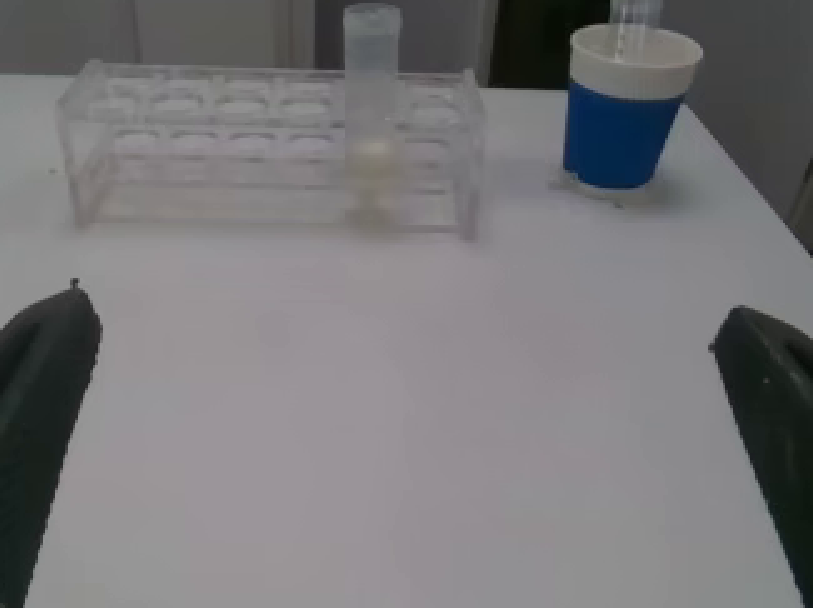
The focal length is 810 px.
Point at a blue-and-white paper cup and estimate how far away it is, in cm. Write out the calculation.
Location: (626, 93)
Edges: (627, 190), (635, 60)
Size in the image = √((635 − 627)² + (190 − 60)²) = 130 px
Real size ≈ 8.3 cm
Depth = focal length × real size ÷ size in the image = 810 × 8.3 ÷ 130 = 51.7 cm
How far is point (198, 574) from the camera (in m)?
0.30
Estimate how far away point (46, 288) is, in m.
0.43
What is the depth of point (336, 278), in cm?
44.7
